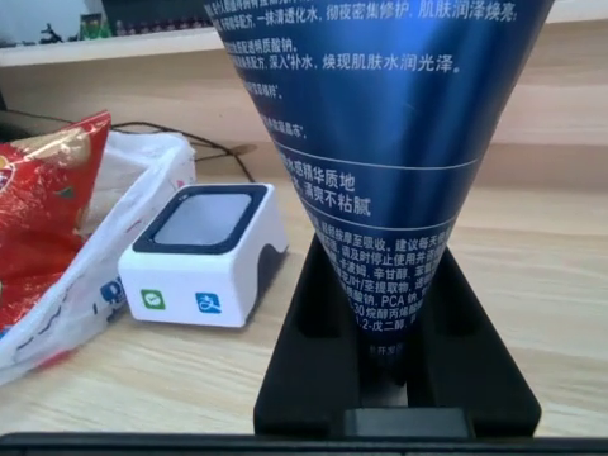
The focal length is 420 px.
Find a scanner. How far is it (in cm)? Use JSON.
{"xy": [207, 253], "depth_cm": 29.5}
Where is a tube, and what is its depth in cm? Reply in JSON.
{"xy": [370, 165], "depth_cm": 6.0}
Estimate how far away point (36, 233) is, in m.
0.335
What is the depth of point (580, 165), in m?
0.457
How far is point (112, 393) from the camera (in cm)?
27.6
